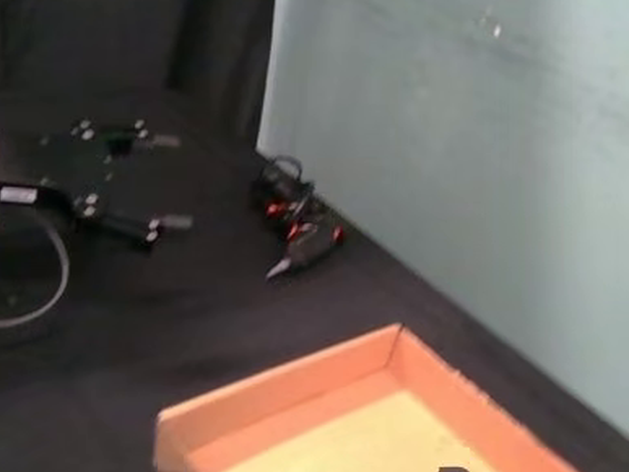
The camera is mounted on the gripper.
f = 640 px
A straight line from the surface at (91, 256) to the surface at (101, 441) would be 19.6 cm long.
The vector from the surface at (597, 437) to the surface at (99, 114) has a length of 63.2 cm.
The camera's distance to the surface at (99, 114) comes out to 77.7 cm.
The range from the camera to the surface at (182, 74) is 103.1 cm.
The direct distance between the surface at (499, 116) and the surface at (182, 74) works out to 49.5 cm.
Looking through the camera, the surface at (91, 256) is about 52.5 cm away.
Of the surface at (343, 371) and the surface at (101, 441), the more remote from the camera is the surface at (343, 371).
